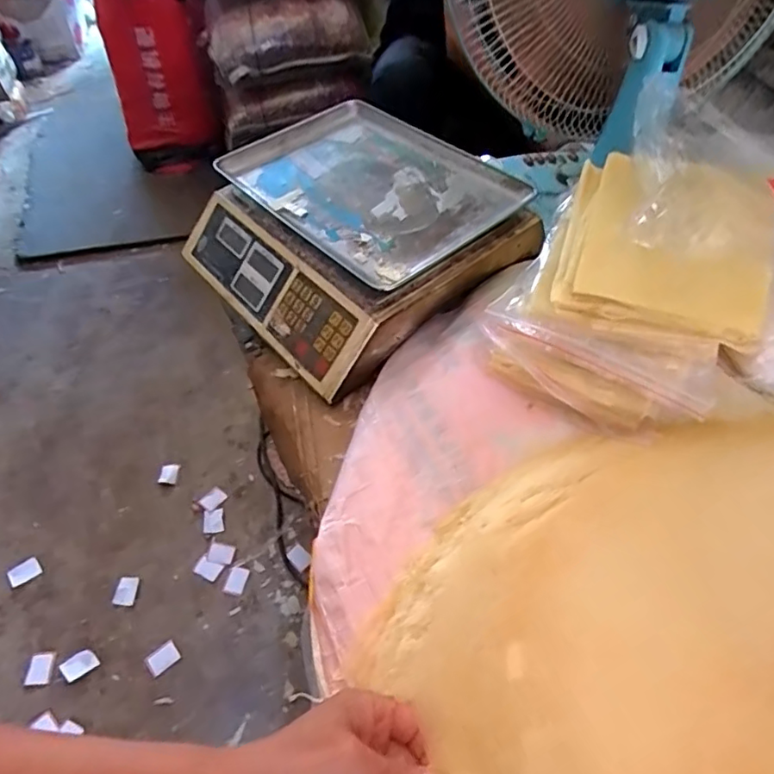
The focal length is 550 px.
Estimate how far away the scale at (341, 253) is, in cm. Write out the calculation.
Opposite edges: (281, 358), (521, 180)
Actual size ~ 36.3 cm
Apparent size = sqrt((521 - 281)**2 + (358 - 180)**2) = 299 px
Distance = focal length * actual size / apparent size = 550 * 36.3 / 299 = 66.8 cm
